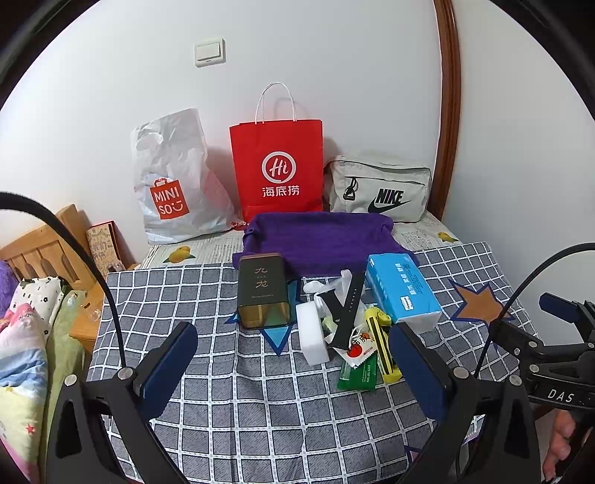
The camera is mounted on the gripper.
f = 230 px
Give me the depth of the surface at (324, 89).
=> roughly 21.2 inches
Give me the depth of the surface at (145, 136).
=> roughly 14.2 inches
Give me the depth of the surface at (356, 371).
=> roughly 11.2 inches
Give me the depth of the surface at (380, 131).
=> roughly 24.9 inches
